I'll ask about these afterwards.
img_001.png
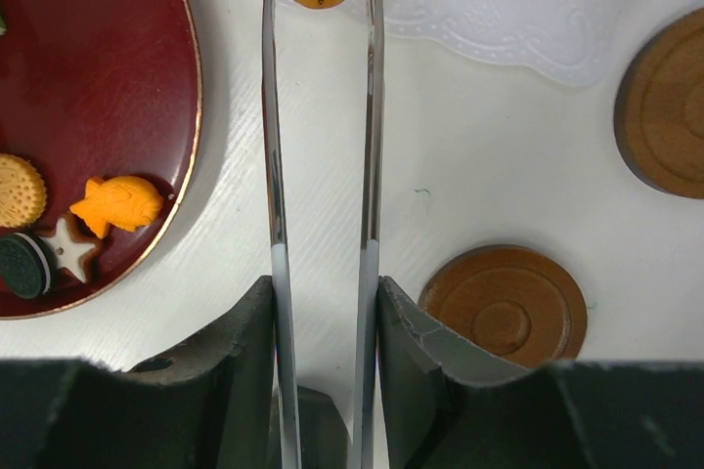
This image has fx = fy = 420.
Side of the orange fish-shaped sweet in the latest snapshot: left.
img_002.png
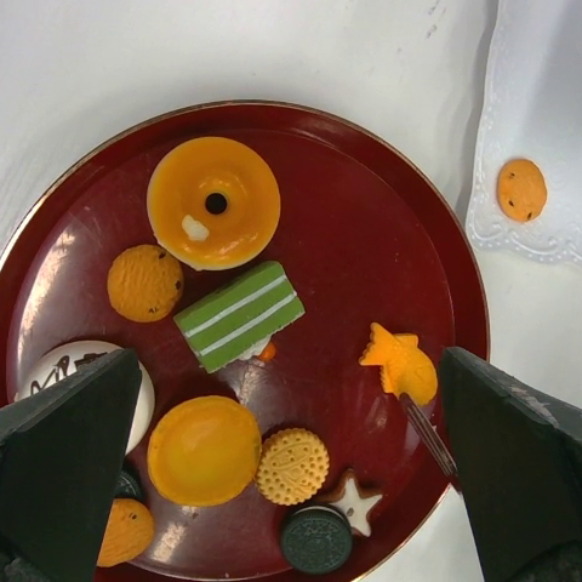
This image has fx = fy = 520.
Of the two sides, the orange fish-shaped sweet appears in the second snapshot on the right.
